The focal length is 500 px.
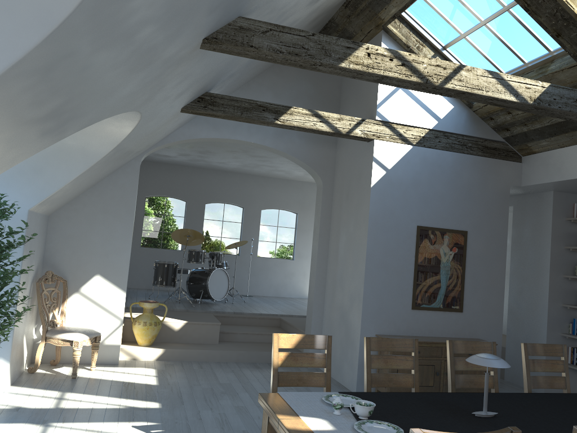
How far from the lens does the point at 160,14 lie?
269cm

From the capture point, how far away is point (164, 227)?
463 inches

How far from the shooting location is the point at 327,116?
6024 mm

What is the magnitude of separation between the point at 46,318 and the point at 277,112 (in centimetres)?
381

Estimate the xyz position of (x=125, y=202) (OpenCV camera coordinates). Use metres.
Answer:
(-2.12, -0.18, 6.52)

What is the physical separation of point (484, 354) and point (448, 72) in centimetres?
240

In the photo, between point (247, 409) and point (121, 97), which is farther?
point (247, 409)

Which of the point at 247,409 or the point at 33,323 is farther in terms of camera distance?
the point at 33,323

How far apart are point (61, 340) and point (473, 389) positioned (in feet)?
15.9

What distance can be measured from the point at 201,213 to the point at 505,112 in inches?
297

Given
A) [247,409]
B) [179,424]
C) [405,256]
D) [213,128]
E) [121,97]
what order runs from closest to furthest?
[121,97]
[179,424]
[247,409]
[405,256]
[213,128]

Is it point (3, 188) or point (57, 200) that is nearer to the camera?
point (3, 188)

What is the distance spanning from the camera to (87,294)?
6340 millimetres

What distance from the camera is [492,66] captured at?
613 cm

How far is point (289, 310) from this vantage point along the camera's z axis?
9.53 meters

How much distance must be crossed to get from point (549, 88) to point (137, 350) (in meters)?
5.74

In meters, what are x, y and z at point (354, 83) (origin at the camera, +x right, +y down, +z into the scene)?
(0.92, -1.86, 7.00)

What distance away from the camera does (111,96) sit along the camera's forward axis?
3462mm

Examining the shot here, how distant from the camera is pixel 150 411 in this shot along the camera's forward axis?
4.74m

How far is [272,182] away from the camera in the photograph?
1245 cm

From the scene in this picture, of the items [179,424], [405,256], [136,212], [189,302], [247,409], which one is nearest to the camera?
[179,424]

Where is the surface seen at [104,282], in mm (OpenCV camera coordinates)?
(-2357, 841, 6403)

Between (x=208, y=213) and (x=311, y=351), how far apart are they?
5.78 m
